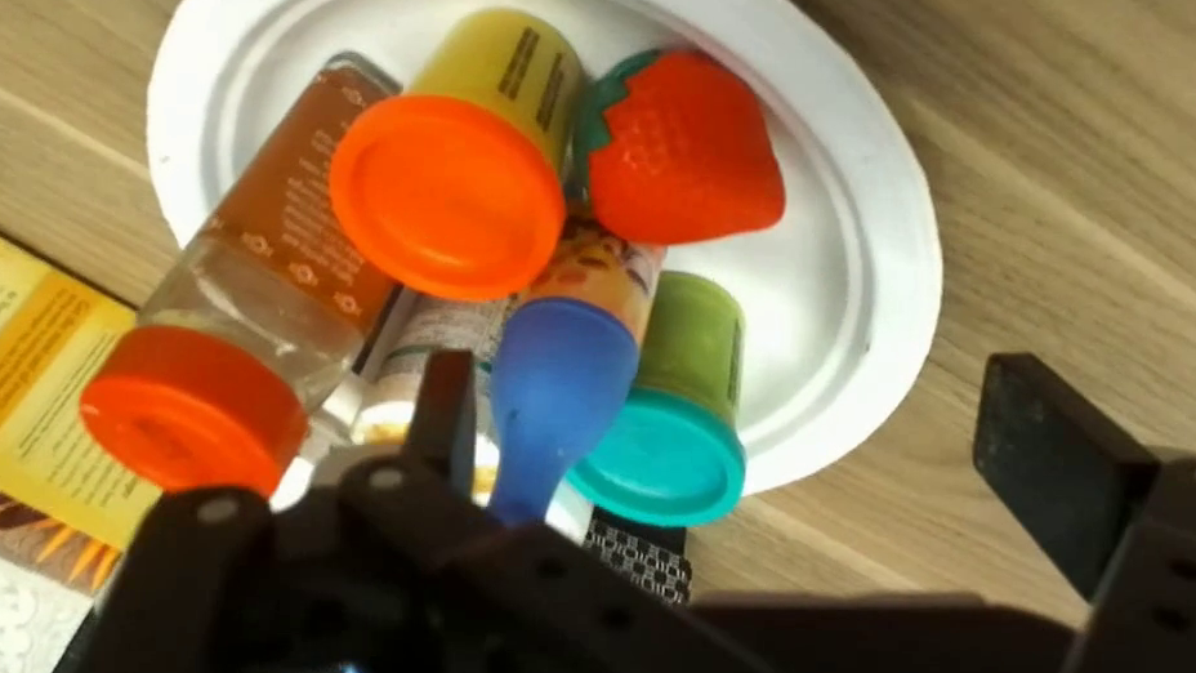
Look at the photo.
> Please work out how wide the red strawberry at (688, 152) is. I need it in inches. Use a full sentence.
A grasp on the red strawberry at (688, 152) requires a jaw opening of about 1.7 inches.
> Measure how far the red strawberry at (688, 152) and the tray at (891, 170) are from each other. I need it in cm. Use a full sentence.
Measured in 3D, the distance from the red strawberry at (688, 152) to the tray at (891, 170) is 4.6 centimetres.
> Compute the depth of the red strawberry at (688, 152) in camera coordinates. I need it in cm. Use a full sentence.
From where the picture was taken, the red strawberry at (688, 152) is about 20.3 centimetres away.
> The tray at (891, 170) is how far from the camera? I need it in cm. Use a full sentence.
From the viewpoint of this photo, the tray at (891, 170) is 20.9 centimetres away.
